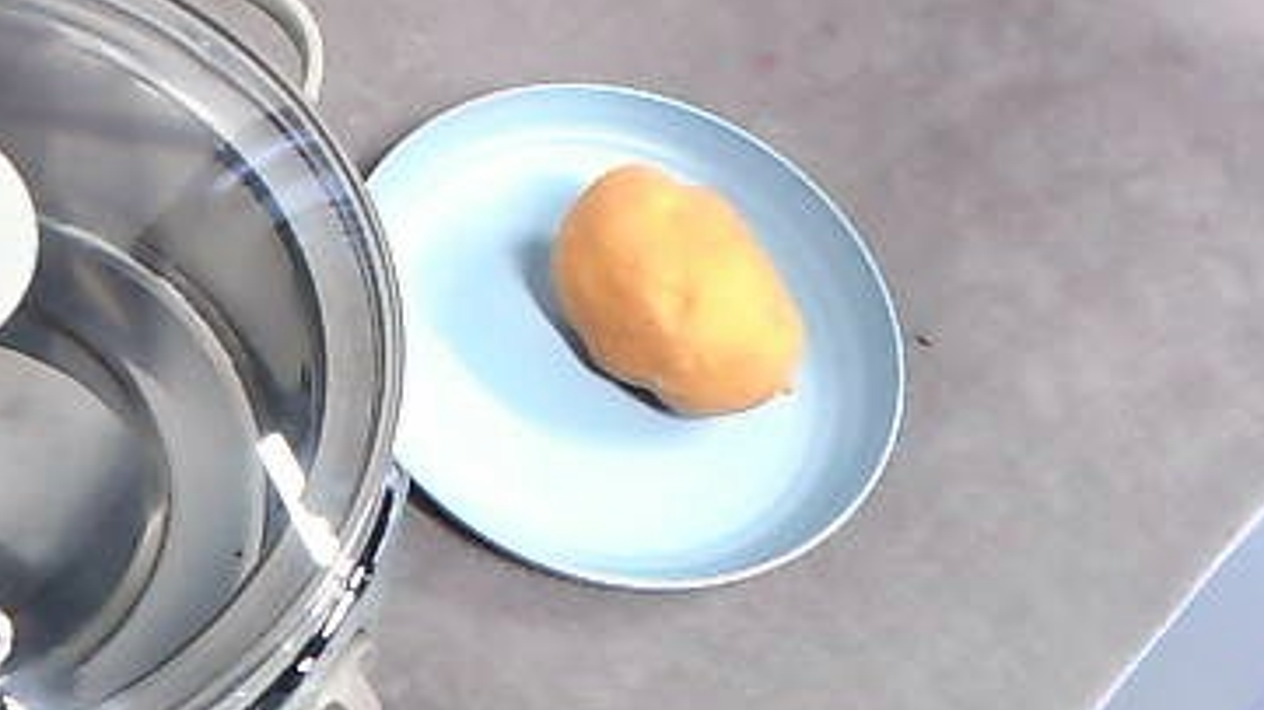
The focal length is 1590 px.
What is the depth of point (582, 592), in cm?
52.0
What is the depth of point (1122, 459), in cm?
57.8
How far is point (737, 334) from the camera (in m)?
0.52
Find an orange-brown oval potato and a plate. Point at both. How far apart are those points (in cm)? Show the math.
Orange-brown oval potato: at (681, 309), depth ≈ 51.6 cm
Plate: at (572, 473), depth ≈ 53.2 cm
Offset across the image ≈ 6.3 cm
Depth offset = 53.2 - 51.6 = 1.6 cm
Distance = √(offset across the image² + depth offset²) = √(6.3² + 1.6²) = 6.5 cm
